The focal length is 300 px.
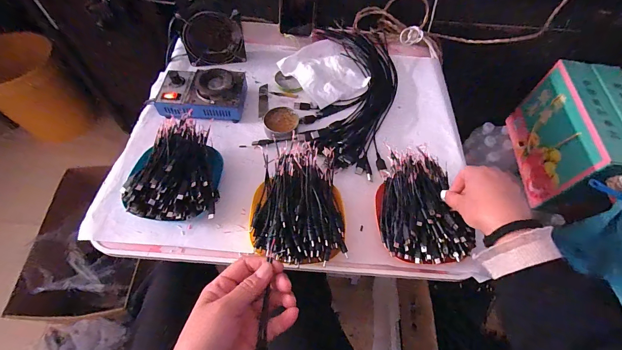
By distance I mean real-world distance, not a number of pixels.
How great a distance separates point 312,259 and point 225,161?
0.21 meters

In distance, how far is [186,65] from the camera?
649 mm

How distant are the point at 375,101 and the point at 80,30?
0.86 metres

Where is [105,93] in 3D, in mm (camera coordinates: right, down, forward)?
(-739, -292, 1069)

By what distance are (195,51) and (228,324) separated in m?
0.55

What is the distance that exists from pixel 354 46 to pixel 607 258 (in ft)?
2.06

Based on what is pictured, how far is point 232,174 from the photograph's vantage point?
18.94 inches

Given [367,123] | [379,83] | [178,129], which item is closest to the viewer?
[178,129]

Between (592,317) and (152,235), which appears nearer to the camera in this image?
(592,317)

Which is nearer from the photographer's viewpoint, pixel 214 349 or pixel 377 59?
pixel 214 349

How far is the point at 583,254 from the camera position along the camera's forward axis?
555mm

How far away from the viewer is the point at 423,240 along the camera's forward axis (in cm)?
40.8

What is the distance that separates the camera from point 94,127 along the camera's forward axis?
1.04 meters

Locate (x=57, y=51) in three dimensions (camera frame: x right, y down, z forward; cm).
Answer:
(-79.3, -38.6, 93.0)

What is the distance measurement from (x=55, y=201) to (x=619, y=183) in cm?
120.4

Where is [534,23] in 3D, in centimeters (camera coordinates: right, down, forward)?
(50.0, -33.9, 66.5)

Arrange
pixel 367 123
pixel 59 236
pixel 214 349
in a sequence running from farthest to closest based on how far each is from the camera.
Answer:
1. pixel 59 236
2. pixel 367 123
3. pixel 214 349

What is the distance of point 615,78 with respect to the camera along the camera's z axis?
747 mm

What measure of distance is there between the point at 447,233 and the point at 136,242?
439mm

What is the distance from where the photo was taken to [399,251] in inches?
16.40

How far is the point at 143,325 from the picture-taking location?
0.42m

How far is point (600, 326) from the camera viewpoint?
26.4cm

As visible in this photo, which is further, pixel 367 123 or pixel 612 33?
pixel 612 33
